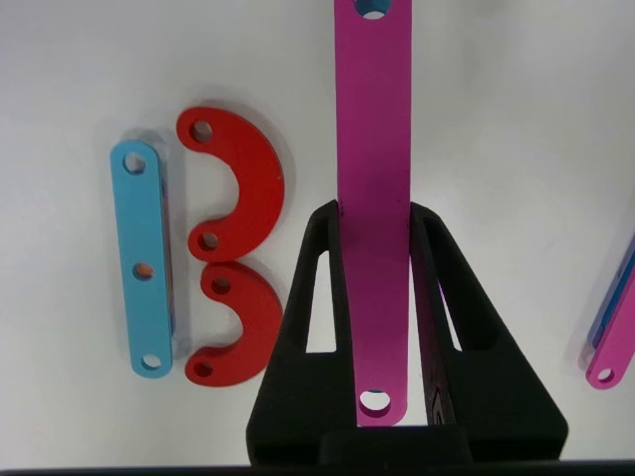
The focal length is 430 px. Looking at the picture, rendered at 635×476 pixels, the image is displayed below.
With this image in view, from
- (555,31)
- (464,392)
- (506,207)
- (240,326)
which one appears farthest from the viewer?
(240,326)

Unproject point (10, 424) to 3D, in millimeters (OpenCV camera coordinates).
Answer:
(-169, 104, 247)

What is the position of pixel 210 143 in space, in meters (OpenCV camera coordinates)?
(-0.046, -0.041, 0.187)

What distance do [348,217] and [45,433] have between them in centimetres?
23.5

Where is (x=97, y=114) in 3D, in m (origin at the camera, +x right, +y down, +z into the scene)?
(-0.096, -0.054, 0.191)

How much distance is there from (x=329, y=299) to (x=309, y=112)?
0.094m

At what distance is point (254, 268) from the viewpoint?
216mm

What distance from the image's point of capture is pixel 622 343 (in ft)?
0.718

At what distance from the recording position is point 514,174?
199mm

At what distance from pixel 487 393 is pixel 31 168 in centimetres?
21.2

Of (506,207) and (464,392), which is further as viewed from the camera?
(506,207)

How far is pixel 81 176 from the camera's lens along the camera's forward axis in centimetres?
20.1

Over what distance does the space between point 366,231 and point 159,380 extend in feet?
0.563

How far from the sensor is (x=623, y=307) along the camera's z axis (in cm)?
21.1

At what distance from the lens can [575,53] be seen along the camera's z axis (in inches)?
7.12

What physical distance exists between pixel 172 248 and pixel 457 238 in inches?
5.53

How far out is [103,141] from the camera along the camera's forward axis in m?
0.195

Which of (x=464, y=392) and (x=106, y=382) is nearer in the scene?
(x=464, y=392)

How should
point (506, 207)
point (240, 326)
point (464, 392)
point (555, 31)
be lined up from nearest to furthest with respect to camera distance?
point (464, 392) < point (555, 31) < point (506, 207) < point (240, 326)

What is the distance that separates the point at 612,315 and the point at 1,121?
30.9 cm

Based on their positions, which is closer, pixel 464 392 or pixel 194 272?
pixel 464 392

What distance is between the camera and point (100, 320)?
0.225 m

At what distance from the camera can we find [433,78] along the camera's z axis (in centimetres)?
18.5
